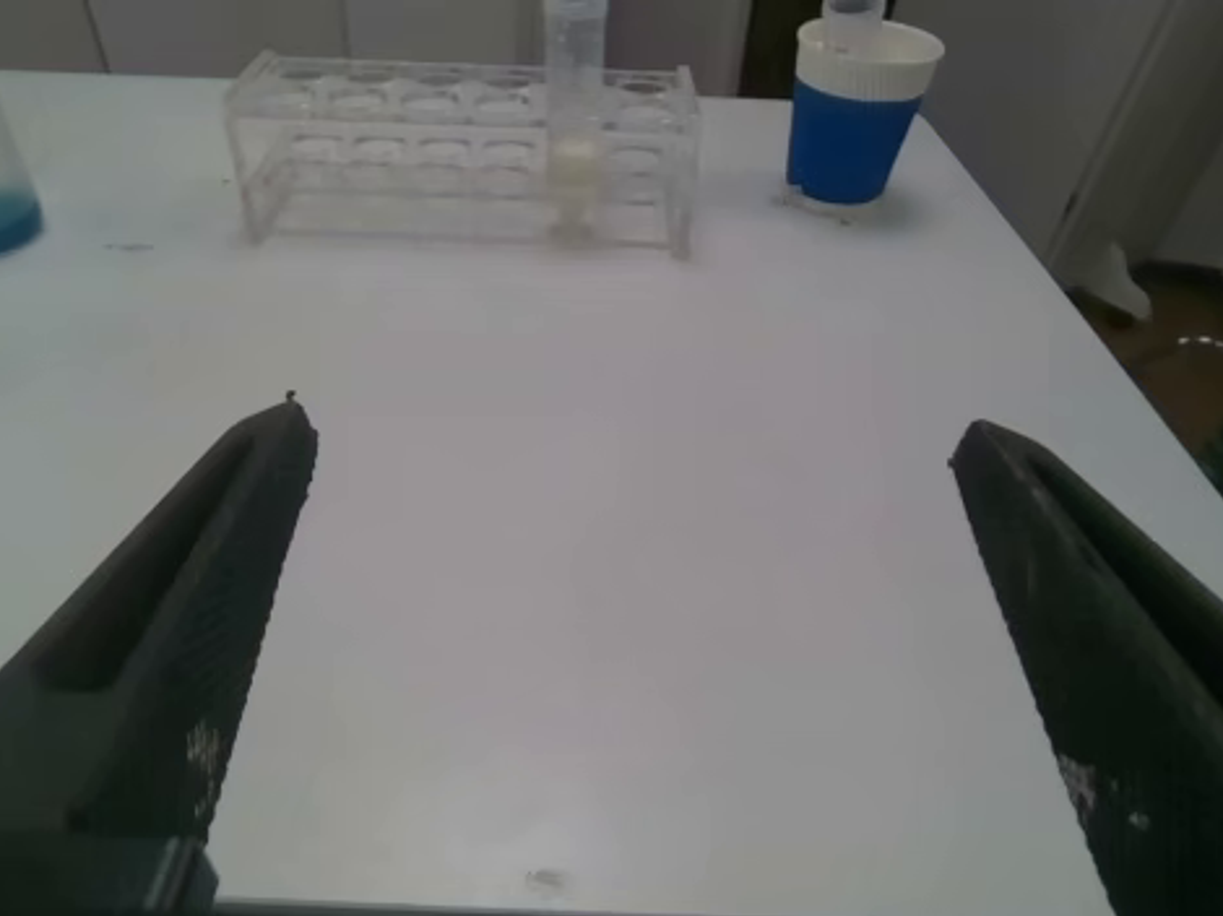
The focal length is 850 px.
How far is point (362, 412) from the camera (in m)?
0.352
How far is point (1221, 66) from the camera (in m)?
1.450
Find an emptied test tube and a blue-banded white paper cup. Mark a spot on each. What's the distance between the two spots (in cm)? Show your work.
Emptied test tube: pixel (565, 50), depth ≈ 41.1 cm
Blue-banded white paper cup: pixel (862, 87), depth ≈ 44.2 cm
Difference across the image ≈ 15.6 cm
Depth difference = 44.2 − 41.1 = 3.1 cm
Distance = √(difference across the image² + depth difference²) = √(15.6² + 3.1²) = 15.9 cm
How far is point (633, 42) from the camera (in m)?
1.170
